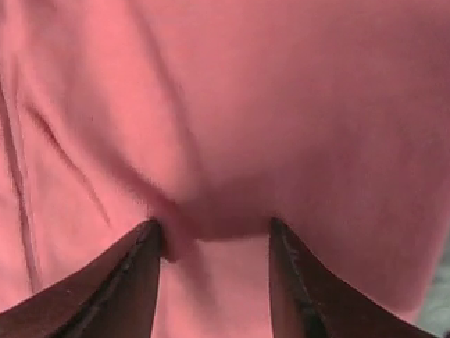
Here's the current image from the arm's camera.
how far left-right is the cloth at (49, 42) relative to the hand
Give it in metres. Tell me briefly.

0.041 m to the left or so.

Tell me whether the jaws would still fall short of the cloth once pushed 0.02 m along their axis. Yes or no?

yes

